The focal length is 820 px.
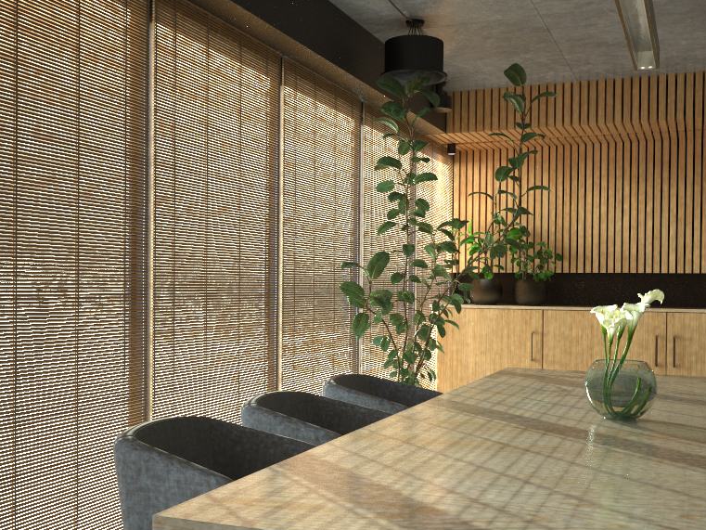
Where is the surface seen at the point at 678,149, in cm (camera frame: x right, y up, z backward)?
(355, 125, -895)

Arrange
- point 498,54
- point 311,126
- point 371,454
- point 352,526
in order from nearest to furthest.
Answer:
point 352,526 < point 371,454 < point 311,126 < point 498,54

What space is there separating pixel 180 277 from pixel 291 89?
1.90m

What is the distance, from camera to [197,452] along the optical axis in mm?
3349

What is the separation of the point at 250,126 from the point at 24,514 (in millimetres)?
2778

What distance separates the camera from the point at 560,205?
9.22 m

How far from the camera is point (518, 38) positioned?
6.73 meters

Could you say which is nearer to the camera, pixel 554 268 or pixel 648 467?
pixel 648 467

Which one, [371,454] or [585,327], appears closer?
[371,454]

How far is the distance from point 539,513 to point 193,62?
142 inches

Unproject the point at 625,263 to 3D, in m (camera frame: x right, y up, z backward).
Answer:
(2.98, 0.02, -8.94)

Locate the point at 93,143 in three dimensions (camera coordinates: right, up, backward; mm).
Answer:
(-1241, 580, -3986)

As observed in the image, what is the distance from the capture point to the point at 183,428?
3313 mm

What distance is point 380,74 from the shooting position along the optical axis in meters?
6.30

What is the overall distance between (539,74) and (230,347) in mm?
4393

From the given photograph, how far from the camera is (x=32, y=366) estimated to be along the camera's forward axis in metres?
3.61

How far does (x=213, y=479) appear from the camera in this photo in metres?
2.72

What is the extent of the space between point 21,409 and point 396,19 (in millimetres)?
4109

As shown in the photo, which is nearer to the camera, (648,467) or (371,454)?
(648,467)

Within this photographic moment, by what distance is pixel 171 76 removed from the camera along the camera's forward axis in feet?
15.1

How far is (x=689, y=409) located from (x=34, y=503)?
9.69ft

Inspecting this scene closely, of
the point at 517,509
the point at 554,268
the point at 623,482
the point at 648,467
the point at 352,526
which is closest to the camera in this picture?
the point at 352,526

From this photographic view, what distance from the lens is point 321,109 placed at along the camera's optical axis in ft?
20.9
